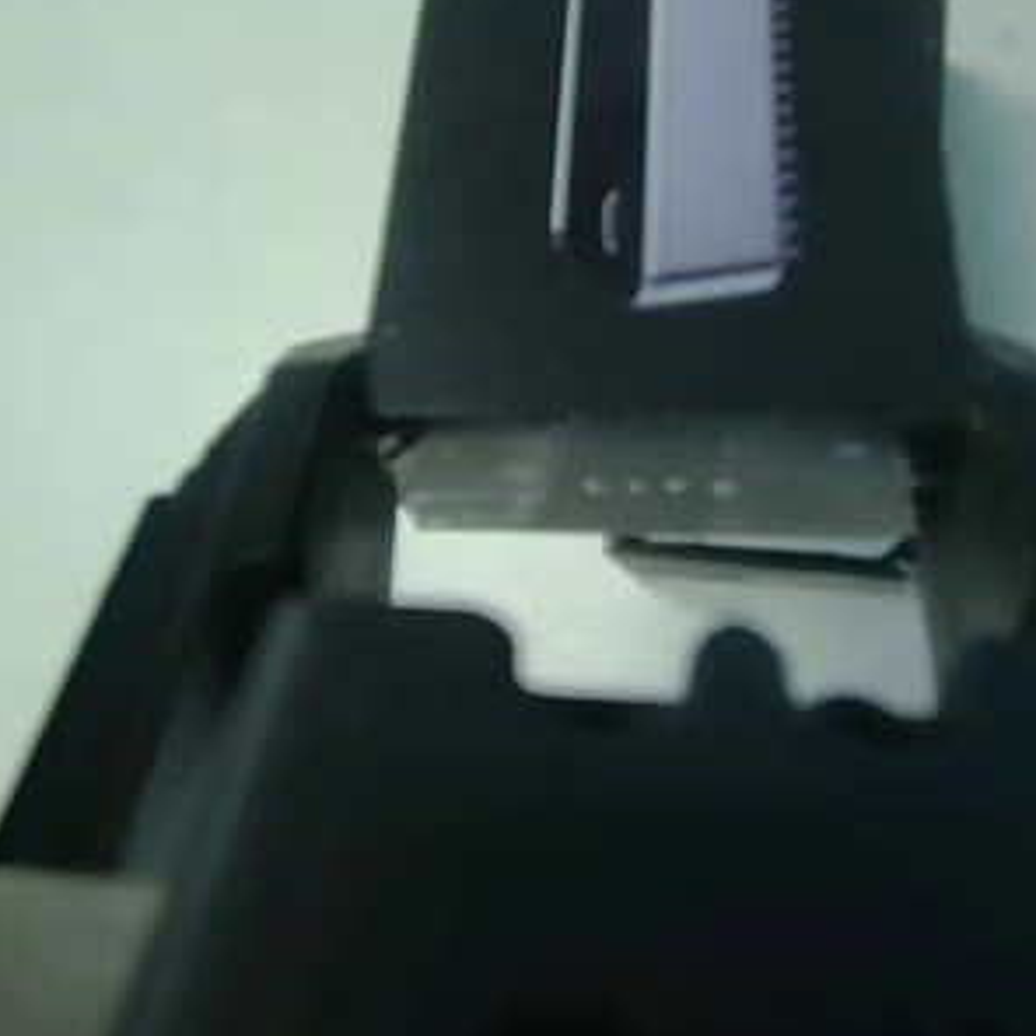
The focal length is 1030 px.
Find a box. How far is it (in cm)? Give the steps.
Position in the image: (670, 292)
Endpoints: (407, 106), (939, 106)
Size in the image = 939 - 407 = 532 px
Physical size ≈ 5.6 cm
Distance = focal length * physical size / size in the image = 1030 * 5.6 / 532 = 10.8 cm
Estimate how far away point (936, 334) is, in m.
0.10
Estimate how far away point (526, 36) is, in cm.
11.3
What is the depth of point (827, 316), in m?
0.10
